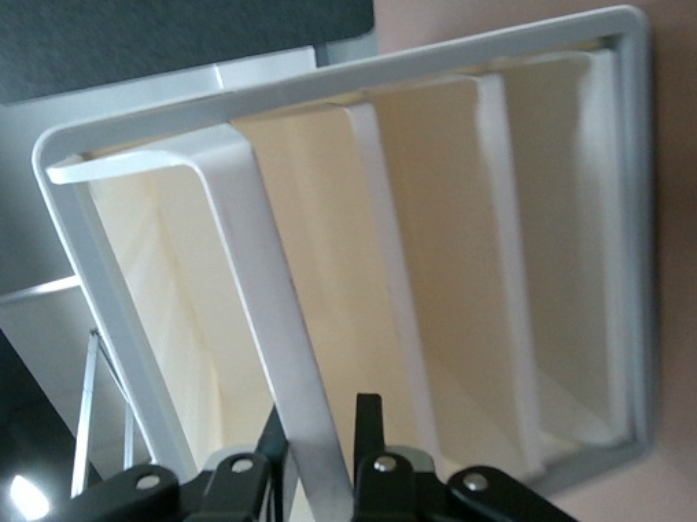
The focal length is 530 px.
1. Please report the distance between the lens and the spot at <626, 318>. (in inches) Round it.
13 inches.
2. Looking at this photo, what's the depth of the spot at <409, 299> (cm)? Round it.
28 centimetres.
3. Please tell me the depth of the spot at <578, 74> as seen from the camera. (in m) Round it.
0.28 metres.
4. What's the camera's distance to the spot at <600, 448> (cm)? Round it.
35 centimetres.
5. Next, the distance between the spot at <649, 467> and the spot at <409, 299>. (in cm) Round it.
23 centimetres.
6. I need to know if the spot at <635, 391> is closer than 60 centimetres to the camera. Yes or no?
Yes.
